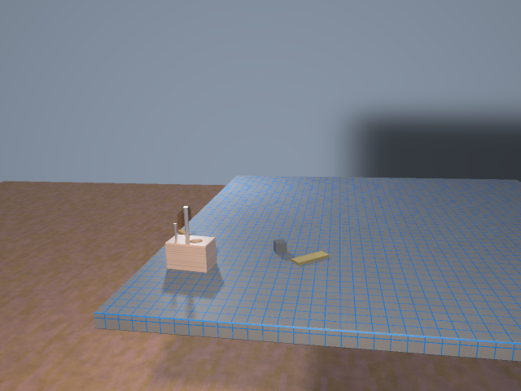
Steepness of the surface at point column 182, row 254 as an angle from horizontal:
90°
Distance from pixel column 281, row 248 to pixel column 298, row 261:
6.7 cm
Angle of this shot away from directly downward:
75°
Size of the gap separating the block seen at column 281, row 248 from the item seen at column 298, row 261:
4.2 cm
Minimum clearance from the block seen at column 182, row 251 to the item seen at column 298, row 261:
15.3 cm
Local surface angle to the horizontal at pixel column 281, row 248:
89°
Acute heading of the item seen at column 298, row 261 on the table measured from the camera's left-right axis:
31°
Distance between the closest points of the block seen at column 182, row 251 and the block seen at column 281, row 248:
12.9 cm
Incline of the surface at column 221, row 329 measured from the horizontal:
90°
